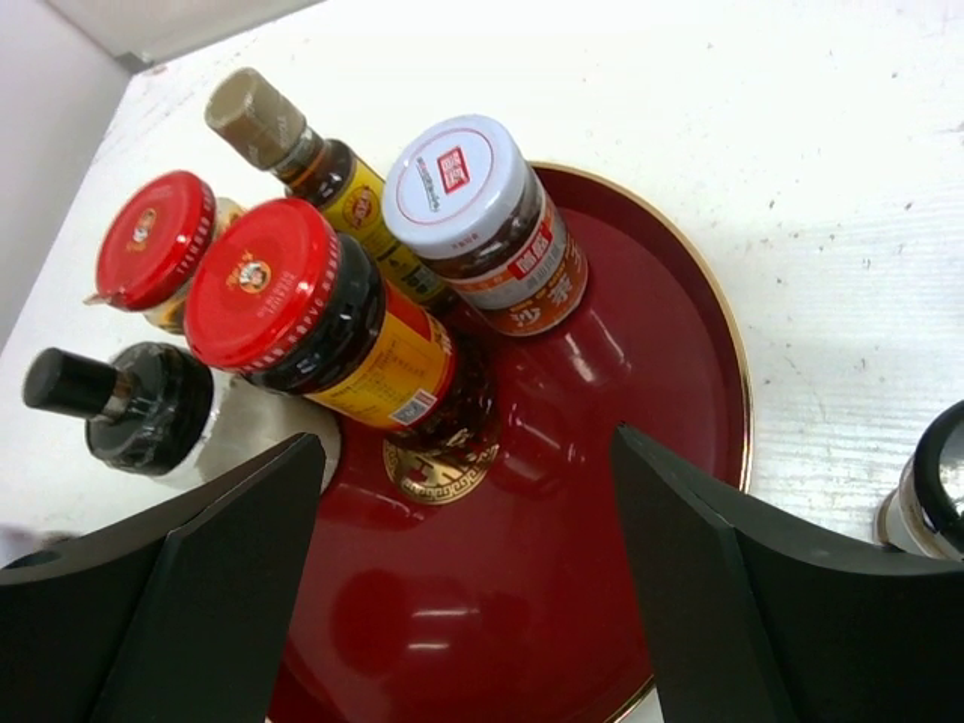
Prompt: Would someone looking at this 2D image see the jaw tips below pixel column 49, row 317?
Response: yes

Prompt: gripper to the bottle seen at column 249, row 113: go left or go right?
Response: left

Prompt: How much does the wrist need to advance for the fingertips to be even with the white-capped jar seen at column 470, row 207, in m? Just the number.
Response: 0.109

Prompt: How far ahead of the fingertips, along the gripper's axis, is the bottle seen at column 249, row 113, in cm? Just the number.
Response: 13.0

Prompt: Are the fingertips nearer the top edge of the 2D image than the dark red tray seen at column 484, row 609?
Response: yes

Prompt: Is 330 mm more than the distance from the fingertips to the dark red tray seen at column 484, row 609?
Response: yes

